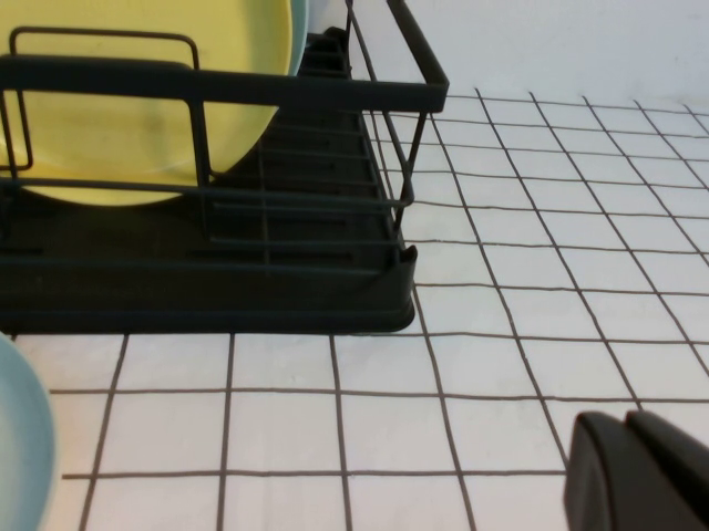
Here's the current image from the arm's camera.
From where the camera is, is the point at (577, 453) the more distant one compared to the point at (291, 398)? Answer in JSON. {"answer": false}
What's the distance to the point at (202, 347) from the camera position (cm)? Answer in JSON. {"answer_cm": 30.7}
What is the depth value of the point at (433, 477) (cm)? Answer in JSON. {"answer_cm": 27.4}
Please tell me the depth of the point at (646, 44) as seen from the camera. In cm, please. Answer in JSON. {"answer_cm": 56.1}
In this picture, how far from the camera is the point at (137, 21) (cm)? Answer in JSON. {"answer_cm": 34.9}
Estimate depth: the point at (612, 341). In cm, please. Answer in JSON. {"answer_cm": 35.3}
